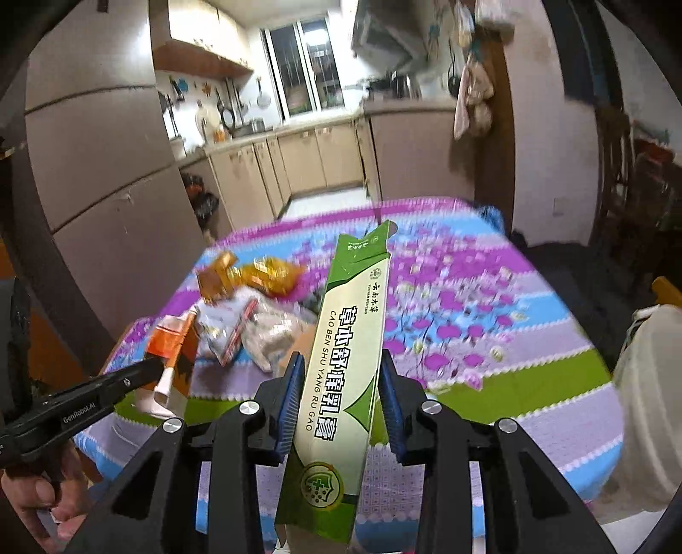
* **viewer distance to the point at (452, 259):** 34.3 centimeters.
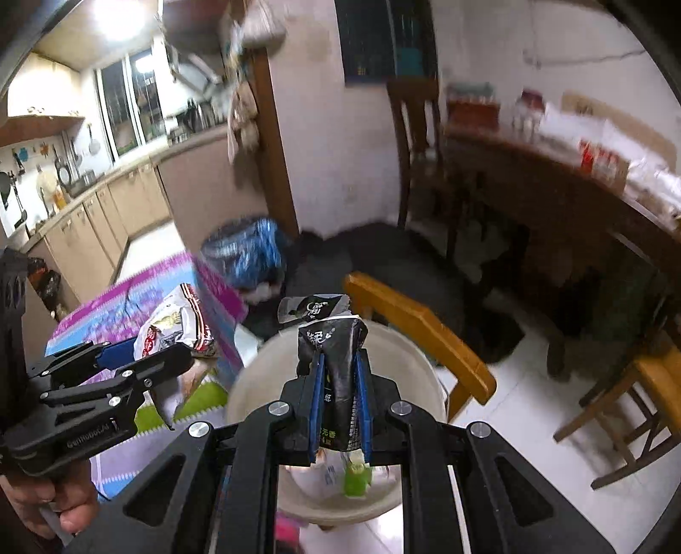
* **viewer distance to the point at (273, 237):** 108.4 centimeters.
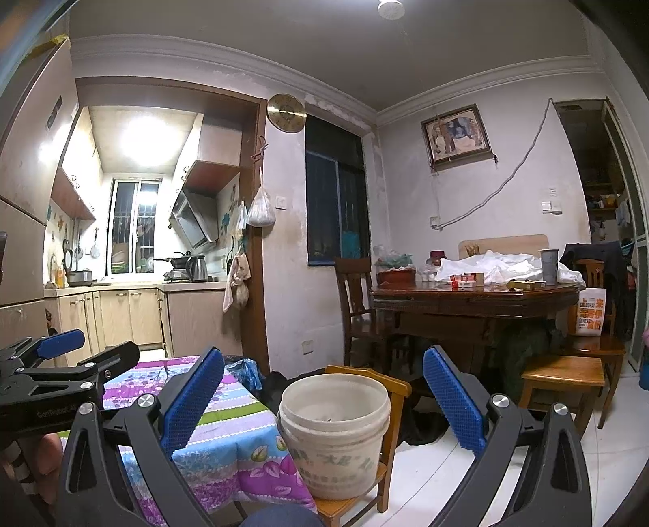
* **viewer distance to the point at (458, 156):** 172.2 centimeters.
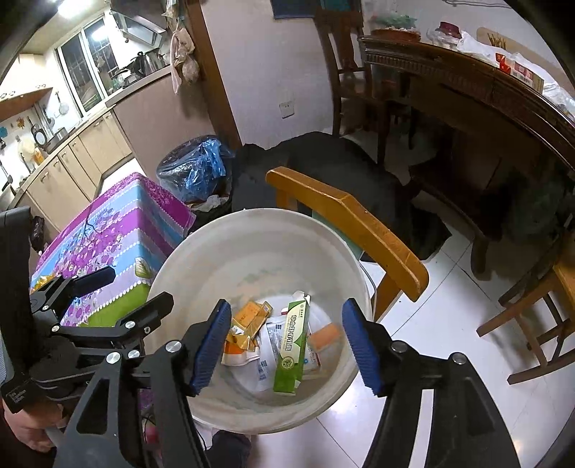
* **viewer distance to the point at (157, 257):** 37.3 centimeters.
